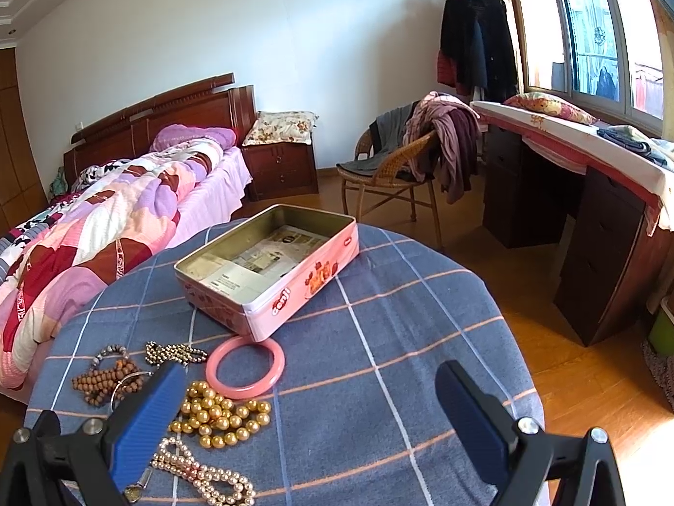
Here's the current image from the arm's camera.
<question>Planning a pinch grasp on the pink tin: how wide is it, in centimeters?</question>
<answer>21.9</answer>
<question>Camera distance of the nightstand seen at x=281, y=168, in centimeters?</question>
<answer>212.2</answer>
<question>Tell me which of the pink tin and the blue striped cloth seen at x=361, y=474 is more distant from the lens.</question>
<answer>pink tin</answer>
